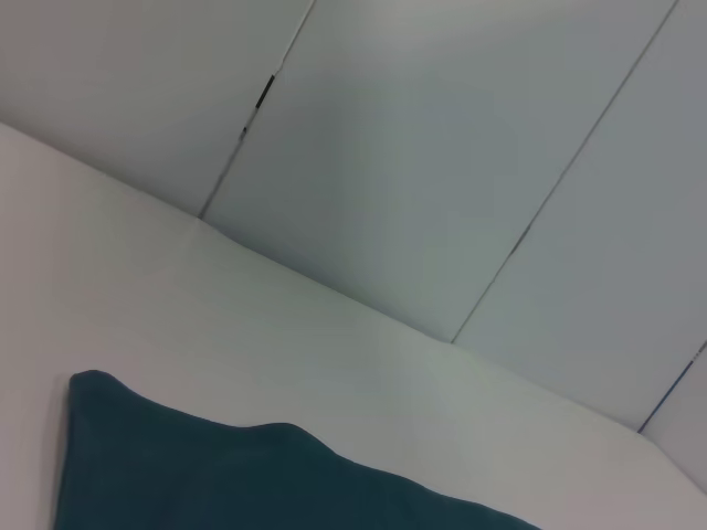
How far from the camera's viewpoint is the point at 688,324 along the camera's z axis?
105.0 centimetres

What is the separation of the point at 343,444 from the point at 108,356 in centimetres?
18.6

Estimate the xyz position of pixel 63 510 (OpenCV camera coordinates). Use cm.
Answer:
(-13.0, 11.1, 31.2)

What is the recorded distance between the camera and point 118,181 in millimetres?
800

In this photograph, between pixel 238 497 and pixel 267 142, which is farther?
pixel 267 142

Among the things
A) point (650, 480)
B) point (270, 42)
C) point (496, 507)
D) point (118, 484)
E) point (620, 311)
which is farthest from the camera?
point (620, 311)

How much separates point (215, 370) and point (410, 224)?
1.442ft

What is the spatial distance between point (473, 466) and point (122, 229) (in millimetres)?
409

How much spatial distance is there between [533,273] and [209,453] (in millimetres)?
651

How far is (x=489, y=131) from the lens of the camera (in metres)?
0.86

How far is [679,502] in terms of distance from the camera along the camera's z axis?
2.874 feet

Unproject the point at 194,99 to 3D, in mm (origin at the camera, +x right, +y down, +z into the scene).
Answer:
(-176, -197, 785)

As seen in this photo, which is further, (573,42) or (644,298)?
(644,298)

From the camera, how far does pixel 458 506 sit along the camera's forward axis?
528mm

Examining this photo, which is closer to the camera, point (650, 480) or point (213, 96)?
point (213, 96)

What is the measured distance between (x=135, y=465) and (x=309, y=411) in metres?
0.19

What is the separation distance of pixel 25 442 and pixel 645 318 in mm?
921

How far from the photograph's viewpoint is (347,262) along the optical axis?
0.89 meters

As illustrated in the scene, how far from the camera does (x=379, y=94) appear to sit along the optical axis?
81.8 cm

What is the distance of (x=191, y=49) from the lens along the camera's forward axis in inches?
30.04

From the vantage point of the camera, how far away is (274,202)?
2.778ft

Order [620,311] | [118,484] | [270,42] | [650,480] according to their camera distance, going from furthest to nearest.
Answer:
[620,311] → [650,480] → [270,42] → [118,484]

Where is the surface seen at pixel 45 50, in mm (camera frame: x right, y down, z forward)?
(-326, -238, 737)
